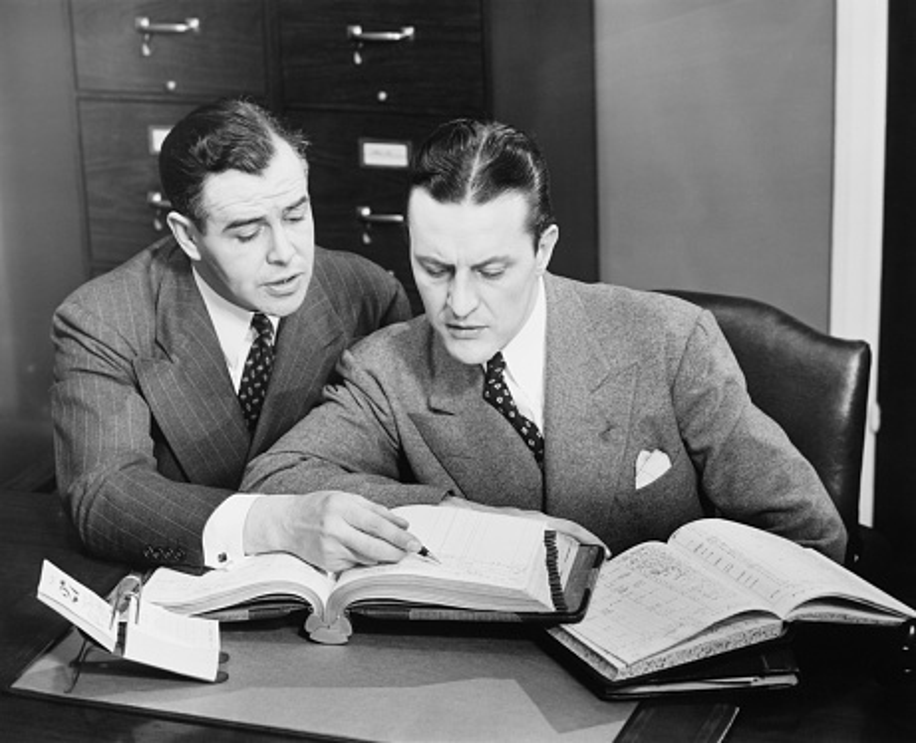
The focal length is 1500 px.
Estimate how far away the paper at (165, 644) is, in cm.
182.8
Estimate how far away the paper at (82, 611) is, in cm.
176.7
